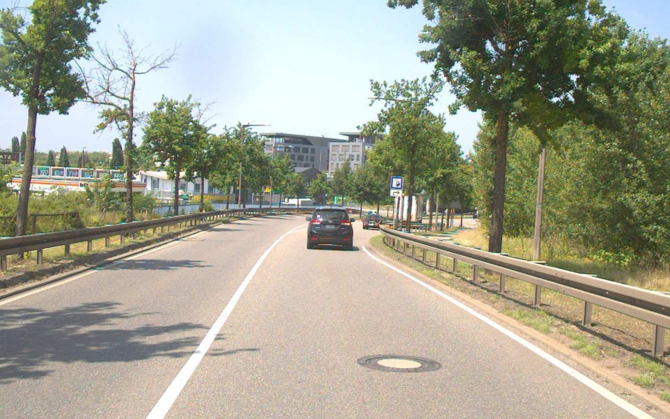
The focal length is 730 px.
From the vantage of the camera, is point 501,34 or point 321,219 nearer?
point 501,34

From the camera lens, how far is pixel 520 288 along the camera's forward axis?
561 inches

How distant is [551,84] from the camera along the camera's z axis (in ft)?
58.5

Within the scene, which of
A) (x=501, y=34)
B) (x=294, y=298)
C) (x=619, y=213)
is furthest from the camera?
(x=619, y=213)

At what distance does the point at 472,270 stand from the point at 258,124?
55091 mm

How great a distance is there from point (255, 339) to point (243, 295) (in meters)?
4.19

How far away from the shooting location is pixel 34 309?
10.6 metres

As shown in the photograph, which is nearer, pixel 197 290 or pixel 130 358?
pixel 130 358

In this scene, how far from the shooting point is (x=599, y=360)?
7.44m

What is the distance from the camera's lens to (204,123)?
136 ft

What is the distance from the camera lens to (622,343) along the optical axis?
8335mm

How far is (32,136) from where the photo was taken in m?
15.9

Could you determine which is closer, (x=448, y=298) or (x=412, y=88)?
(x=448, y=298)

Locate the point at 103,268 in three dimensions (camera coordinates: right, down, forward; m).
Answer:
(-5.35, 1.30, 17.00)

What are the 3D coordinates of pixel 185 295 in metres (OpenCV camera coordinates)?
(-2.55, 1.40, 12.50)

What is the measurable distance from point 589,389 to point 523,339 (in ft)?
7.61

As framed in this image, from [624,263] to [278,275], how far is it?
9858 mm

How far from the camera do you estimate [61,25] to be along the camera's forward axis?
15.5 m

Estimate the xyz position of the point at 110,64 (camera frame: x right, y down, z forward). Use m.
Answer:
(-8.42, -5.15, 27.49)

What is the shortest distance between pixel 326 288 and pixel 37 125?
732 centimetres

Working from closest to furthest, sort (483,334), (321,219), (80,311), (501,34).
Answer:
1. (483,334)
2. (80,311)
3. (501,34)
4. (321,219)

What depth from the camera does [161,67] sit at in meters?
28.3

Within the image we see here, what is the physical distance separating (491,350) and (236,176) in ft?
197
